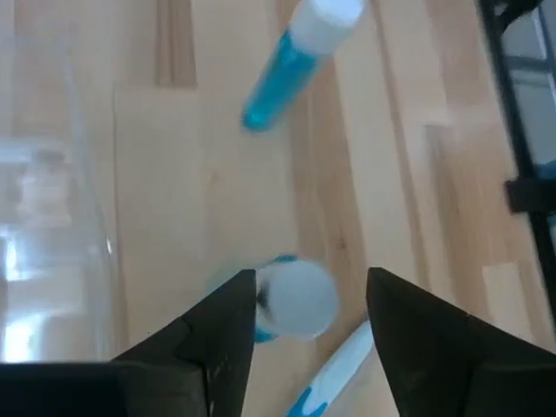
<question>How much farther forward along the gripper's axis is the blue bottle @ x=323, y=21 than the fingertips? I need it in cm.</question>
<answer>Roughly 5 centimeters ahead of the tips.</answer>
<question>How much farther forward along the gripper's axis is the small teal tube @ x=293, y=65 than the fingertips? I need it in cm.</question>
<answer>Roughly 7 centimeters ahead of the tips.</answer>
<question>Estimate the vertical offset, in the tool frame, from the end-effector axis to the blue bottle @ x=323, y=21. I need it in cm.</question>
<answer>Shift 7 centimeters up.</answer>
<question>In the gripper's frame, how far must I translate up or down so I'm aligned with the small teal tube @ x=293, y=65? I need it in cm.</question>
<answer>You'd move 6 centimeters up.</answer>
